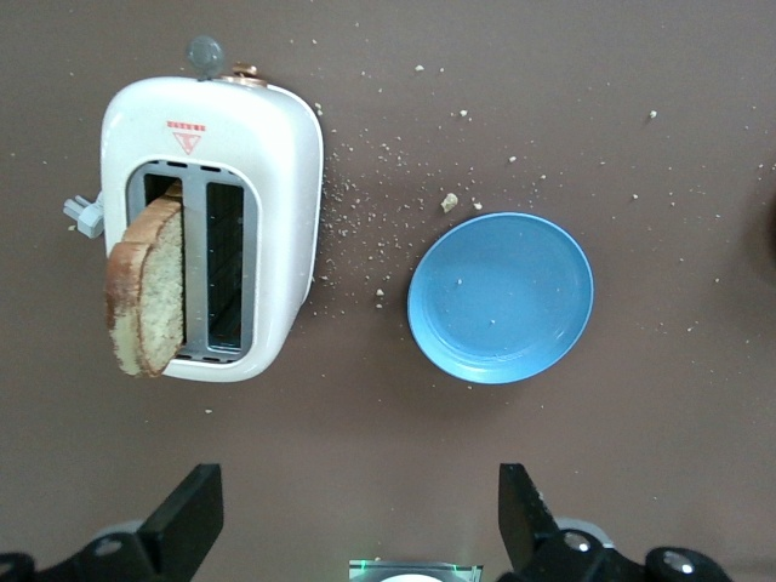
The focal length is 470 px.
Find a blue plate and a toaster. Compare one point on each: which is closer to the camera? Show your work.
Blue plate: at (500, 300), depth ≈ 51.9 cm
Toaster: at (235, 136), depth ≈ 29.9 cm
Comparison: 29.9 < 51.9
Answer: toaster
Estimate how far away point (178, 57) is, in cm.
42.4
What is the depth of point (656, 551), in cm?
9.9
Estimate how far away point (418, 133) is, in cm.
45.6
